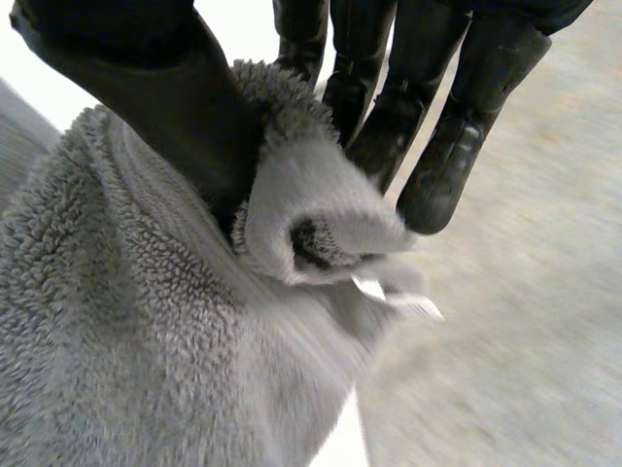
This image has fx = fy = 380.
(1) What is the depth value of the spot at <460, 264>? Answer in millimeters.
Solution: 587 millimeters or so.
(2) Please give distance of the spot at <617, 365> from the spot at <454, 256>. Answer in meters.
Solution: Approximately 0.24 meters.
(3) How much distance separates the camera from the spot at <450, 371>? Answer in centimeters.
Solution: The camera is 54 centimeters from the spot at <450, 371>.
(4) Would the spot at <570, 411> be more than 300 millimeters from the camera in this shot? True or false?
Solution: true
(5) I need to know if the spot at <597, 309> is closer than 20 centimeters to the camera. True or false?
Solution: false
